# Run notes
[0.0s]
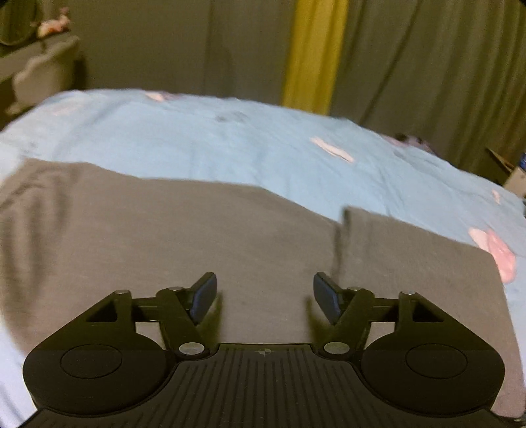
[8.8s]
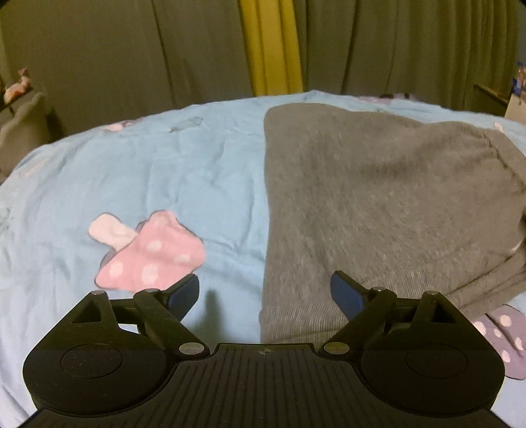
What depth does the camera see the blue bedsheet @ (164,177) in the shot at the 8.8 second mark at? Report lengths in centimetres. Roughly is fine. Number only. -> 32
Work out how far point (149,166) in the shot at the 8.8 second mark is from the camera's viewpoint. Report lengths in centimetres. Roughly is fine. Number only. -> 35
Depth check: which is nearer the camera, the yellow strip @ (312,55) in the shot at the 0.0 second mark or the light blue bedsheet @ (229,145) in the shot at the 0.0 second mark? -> light blue bedsheet
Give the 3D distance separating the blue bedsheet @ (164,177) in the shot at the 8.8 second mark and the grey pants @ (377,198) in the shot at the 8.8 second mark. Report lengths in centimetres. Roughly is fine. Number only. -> 27
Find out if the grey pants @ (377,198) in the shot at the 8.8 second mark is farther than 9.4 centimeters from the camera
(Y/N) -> Y
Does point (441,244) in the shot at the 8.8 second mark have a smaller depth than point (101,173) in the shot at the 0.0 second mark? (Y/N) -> Y
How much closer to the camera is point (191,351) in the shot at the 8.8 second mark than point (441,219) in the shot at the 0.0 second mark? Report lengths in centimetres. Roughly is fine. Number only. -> 26
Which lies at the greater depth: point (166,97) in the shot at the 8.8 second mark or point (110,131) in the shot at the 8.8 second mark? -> point (166,97) in the shot at the 8.8 second mark
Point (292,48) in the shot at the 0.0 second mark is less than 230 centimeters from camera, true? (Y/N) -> Y
